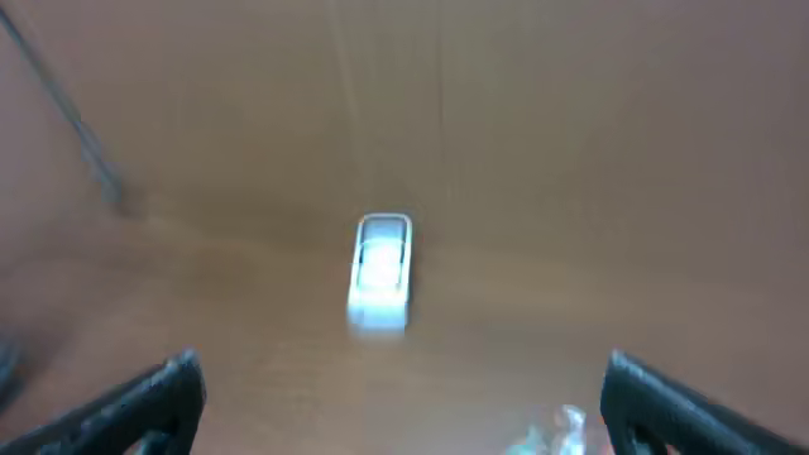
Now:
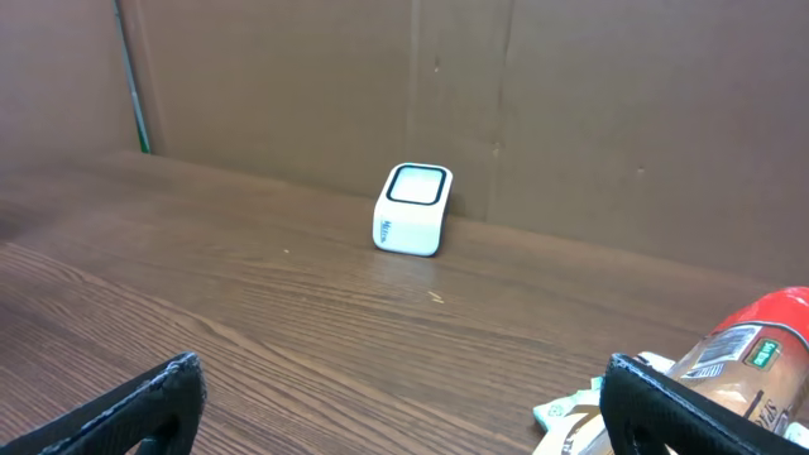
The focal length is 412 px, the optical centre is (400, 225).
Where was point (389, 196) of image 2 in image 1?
[360, 283]
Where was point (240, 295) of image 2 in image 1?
[255, 412]
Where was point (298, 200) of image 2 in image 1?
[277, 266]
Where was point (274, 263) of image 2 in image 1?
[274, 364]
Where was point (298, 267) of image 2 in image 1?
[295, 366]
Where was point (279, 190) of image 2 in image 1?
[257, 253]
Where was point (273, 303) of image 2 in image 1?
[283, 418]
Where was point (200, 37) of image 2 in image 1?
[137, 114]
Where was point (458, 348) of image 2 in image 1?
[431, 440]
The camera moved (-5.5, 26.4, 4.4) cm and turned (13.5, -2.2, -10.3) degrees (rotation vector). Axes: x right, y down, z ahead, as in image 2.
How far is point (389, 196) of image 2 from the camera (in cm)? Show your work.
Match in image 1: (360, 283)
Lens distortion: small
Without the rotation = (360, 283) rotated by (-13.5, 2.2, 10.3) degrees = (355, 379)
Disparity in y = 379 - 196 = 183 px
Pixels from centre = 379 - 225 = 154 px
Depth = (focal length * move down - pixels from centre * move ahead) / disparity = (412 * 26.4 - 154 * 4.4) / 183 = (10876.8 - 677.6) / 183 = 10199.2 / 183 = 55.7 cm
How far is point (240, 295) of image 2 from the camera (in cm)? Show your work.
Match in image 1: (255, 412)
Lens distortion: small
Without the rotation = (255, 412) rotated by (-13.5, 2.2, 10.3) degrees = (209, 507)
Disparity in y = 507 - 295 = 212 px
Pixels from centre = 507 - 225 = 282 px
Depth = (focal length * move down - pixels from centre * move ahead) / disparity = (412 * 26.4 - 282 * 4.4) / 212 = (10876.8 - 1240.8) / 212 = 9636 / 212 = 45.5 cm
